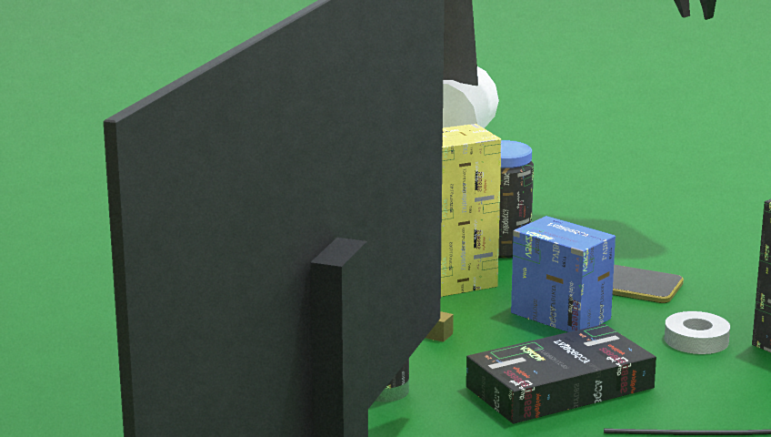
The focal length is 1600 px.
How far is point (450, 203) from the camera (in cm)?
180.5
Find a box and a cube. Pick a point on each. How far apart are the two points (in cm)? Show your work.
Box: at (562, 274), depth ≈ 173.2 cm
Cube: at (442, 328), depth ≈ 172.1 cm
Difference in the image plane ≈ 14.2 cm
Depth difference = 173.2 - 172.1 = 1.1 cm
Straight-line distance = √(difference in the image plane² + depth difference²) = √(14.2² + 1.1²) = 14.2 cm
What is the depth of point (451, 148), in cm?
178.2
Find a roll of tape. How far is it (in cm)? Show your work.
Location: (696, 332)
Edges: (665, 332), (729, 332)
Apparent size = 729 - 665 = 64 px
Physical size ≈ 6.8 cm
Depth = focal length × physical size / apparent size = 1600 × 6.8 / 64 = 170.0 cm
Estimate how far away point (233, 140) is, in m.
1.04
